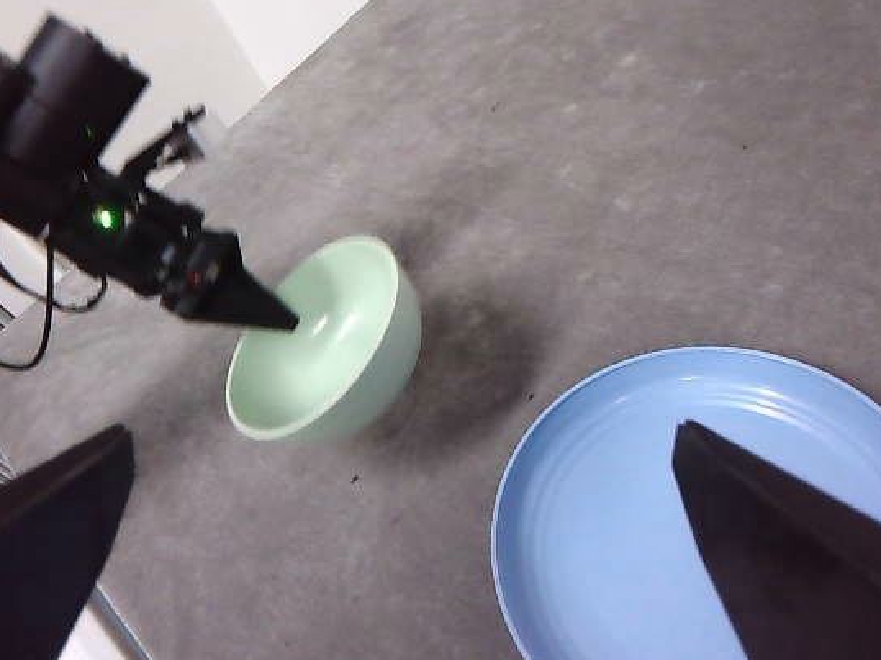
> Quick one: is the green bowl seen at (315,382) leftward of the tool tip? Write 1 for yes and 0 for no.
1
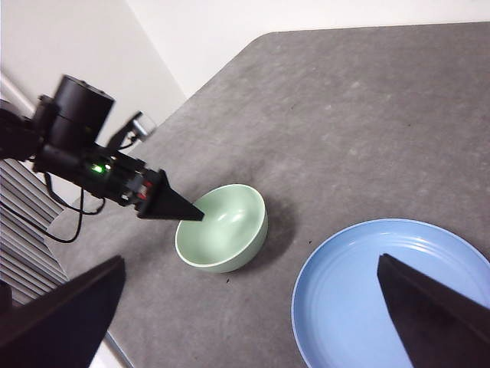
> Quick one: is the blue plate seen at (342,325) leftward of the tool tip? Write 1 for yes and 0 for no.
0
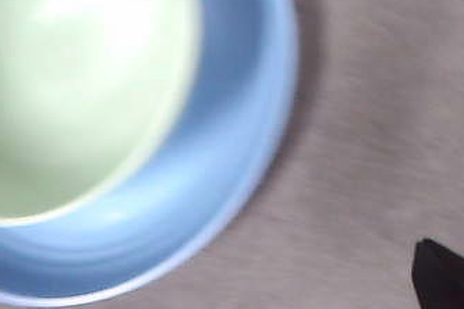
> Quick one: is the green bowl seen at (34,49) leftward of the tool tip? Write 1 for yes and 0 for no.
1
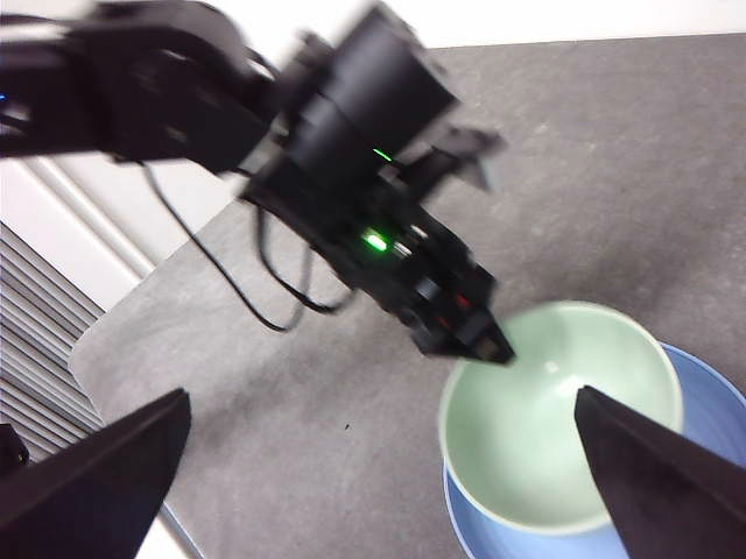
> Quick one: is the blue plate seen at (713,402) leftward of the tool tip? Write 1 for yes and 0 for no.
0
